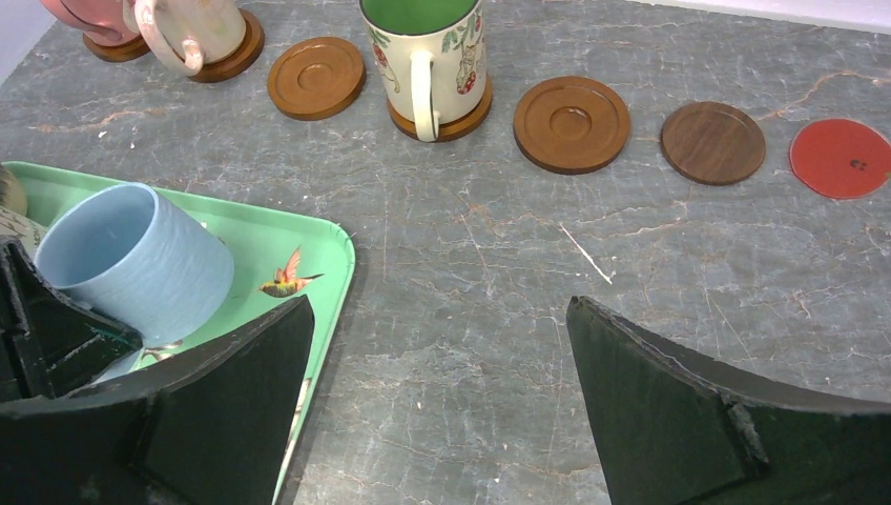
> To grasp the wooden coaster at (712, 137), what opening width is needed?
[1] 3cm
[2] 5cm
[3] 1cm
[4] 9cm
4
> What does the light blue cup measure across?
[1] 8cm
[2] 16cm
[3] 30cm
1
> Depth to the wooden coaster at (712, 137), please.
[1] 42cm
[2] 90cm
1
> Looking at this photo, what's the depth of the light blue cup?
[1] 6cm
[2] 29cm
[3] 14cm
2
